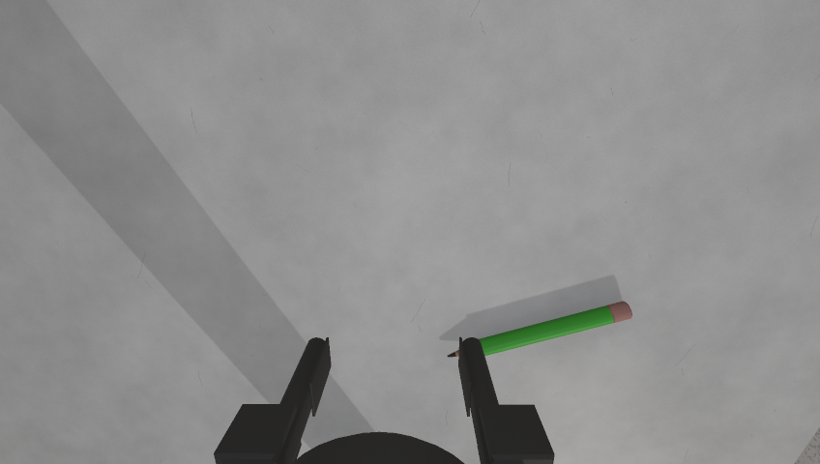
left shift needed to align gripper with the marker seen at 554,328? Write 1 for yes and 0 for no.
0
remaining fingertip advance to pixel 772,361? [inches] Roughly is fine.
4 in
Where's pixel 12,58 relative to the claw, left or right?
Left
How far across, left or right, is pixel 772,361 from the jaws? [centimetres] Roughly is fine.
Right 29 cm
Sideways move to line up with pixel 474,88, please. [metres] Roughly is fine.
Right 0.05 m
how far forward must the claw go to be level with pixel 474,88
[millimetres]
96 mm
